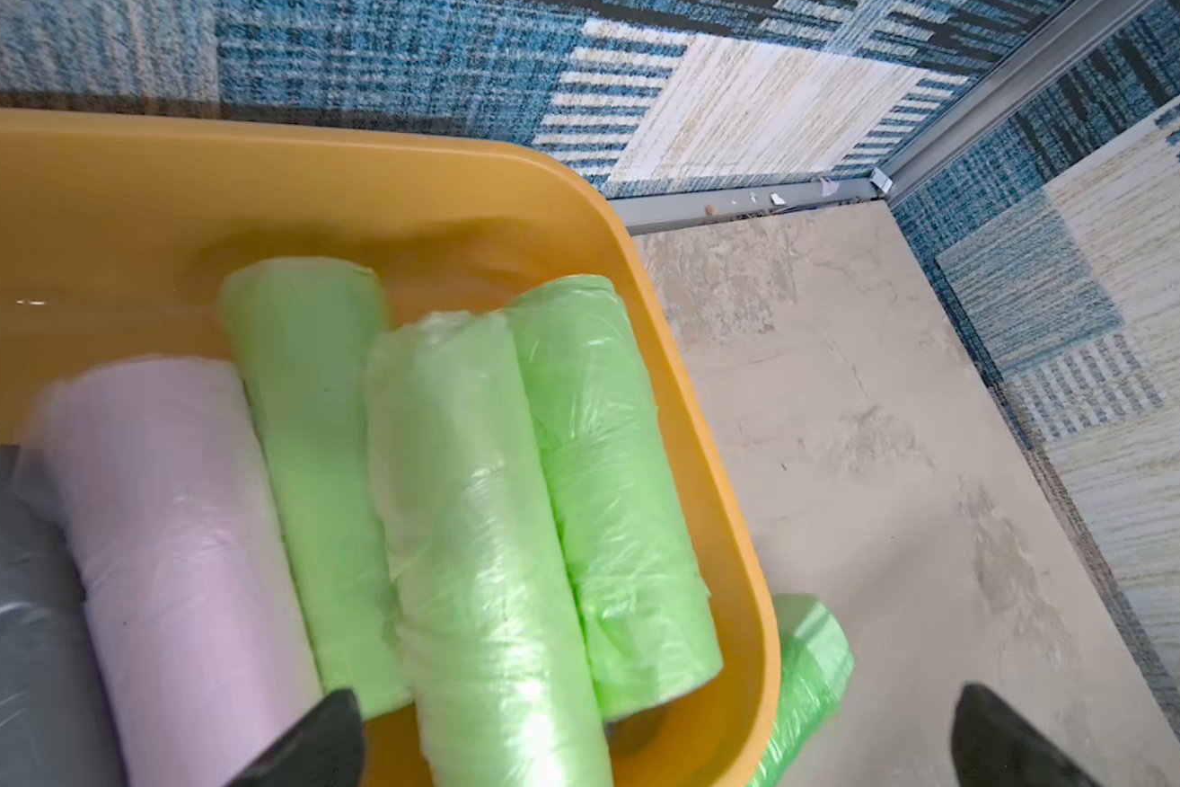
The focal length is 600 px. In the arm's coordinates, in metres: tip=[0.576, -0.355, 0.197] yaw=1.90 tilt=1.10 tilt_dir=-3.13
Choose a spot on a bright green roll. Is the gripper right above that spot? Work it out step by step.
Bright green roll: at (514, 741)
Spot straight below the gripper: (497, 727)
Gap right in the image ~ 0.005 m
Gap up in the image ~ -0.003 m
Image right, in the arm's axes = (cos(yaw), sin(yaw)) = (cos(1.90), sin(1.90)) = (-0.323, 0.946)
Image up, in the arm's axes = (-sin(yaw), cos(yaw)) = (-0.946, -0.323)
Move = gap right * image right + gap up * image up = 0.005 * (-0.323, 0.946) + (-0.003) * (-0.946, -0.323) = (0.001, 0.006) m
Target = tip + move = (0.576, -0.355) + (0.001, 0.006) = (0.577, -0.349) m
Distance to move = sqrt(0.001**2 + 0.006**2) = 0.006 m
Lined up (within 0.02 m)? 0.006 < 0.02, so yes
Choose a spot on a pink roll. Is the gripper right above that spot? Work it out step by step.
Pink roll: at (143, 464)
Spot straight below the gripper: (497, 727)
Gap right in the image ~ -0.095 m
Gap up in the image ~ 0.055 m
Image right, in the arm's axes = (cos(yaw), sin(yaw)) = (cos(1.90), sin(1.90)) = (-0.323, 0.946)
Image up, in the arm's axes = (-sin(yaw), cos(yaw)) = (-0.946, -0.323)
Move = gap right * image right + gap up * image up = -0.095 * (-0.323, 0.946) + 0.055 * (-0.946, -0.323) = (-0.021, -0.108) m
Target = tip + move = (0.576, -0.355) + (-0.021, -0.108) = (0.555, -0.463) m
Distance to move = sqrt((-0.021)**2 + (-0.108)**2) = 0.110 m
Lined up (within 0.02 m)? 0.110 >= 0.02, so no
